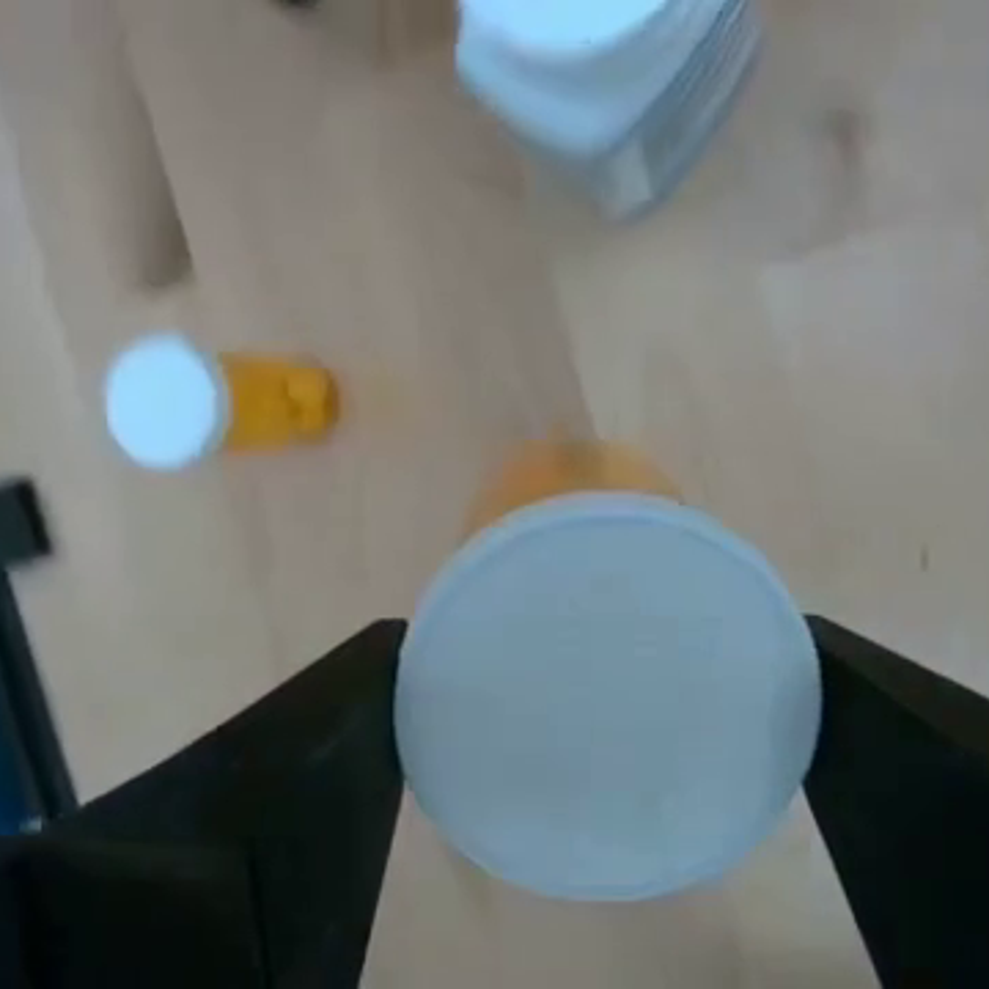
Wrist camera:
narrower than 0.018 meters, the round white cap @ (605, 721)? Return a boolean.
False
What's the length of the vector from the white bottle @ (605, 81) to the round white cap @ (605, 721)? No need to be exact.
Approx. 0.10 meters.
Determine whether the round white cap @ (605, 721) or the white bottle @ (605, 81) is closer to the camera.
The round white cap.
